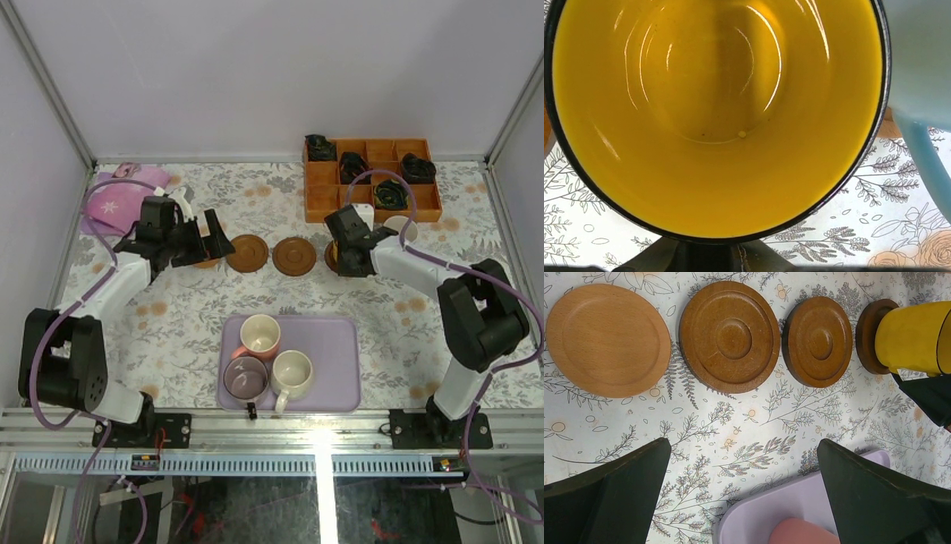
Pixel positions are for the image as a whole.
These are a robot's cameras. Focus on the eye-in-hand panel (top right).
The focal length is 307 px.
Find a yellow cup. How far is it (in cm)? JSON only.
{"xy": [716, 104], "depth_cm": 14.6}
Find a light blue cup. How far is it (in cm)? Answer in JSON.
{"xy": [927, 57], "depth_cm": 10.1}
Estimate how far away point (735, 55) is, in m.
0.144
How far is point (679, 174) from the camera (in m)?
0.115
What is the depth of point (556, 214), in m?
0.189
